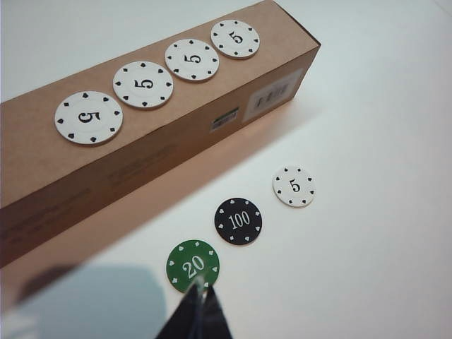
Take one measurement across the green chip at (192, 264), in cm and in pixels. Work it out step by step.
Actual size ~ 3.8 cm
Opposite edges: (165, 268), (218, 261)
Size in pixels = sqrt((218 - 165)**2 + (268 - 261)**2) = 53 px
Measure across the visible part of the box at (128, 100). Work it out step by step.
Actual size ~ 8.8 cm
Opposite edges: (106, 61), (168, 168)
Size in pixels = sqrt((168 - 106)**2 + (168 - 61)**2) = 124 px
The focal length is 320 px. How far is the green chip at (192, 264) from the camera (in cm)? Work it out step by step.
Distance from the camera = focal length * actual size / size in pixels = 320 * 3.8 / 53 = 22.9 cm
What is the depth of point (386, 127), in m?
0.33
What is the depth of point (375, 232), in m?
0.28
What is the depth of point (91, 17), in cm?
31.8
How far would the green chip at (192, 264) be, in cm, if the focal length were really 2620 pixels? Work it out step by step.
Distance from the camera = focal length * actual size / size in pixels = 2620 * 3.8 / 53 = 187.8 cm
